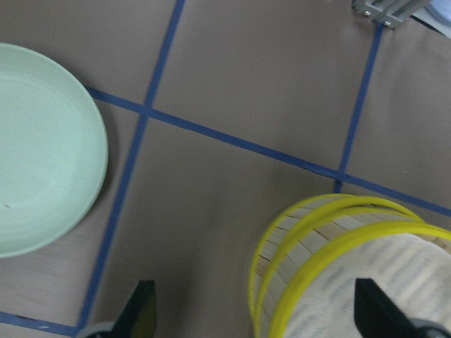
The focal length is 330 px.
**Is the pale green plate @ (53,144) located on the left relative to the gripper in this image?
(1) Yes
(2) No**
(1)

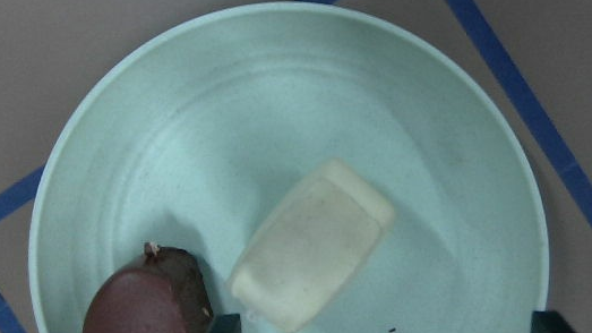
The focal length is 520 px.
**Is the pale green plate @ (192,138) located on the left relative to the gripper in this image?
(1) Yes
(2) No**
(1)

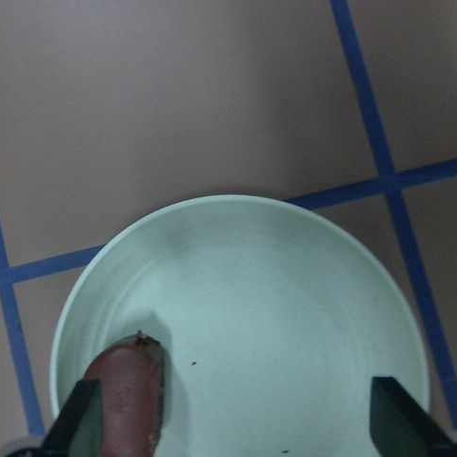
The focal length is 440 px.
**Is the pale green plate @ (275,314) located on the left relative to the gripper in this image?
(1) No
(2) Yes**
(1)

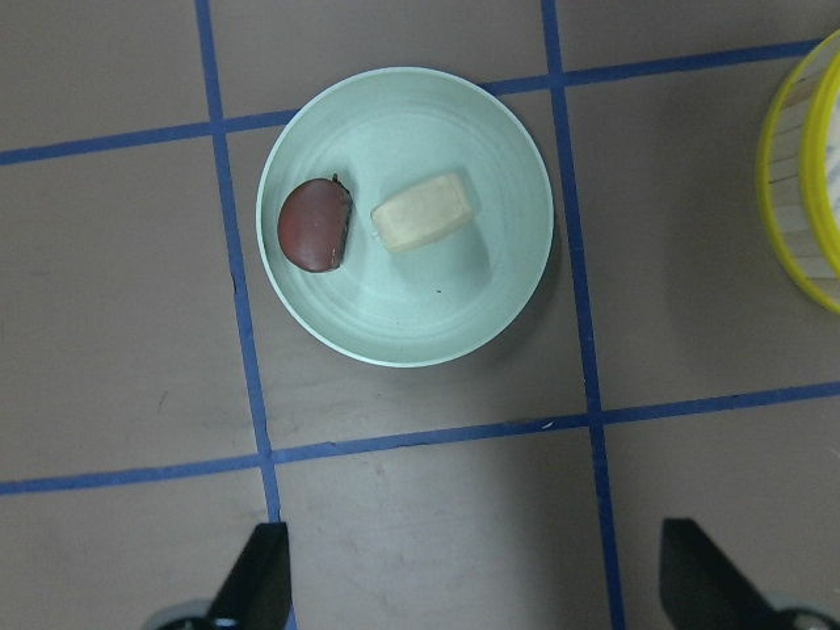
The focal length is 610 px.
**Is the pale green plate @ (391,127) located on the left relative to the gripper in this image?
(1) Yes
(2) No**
(1)

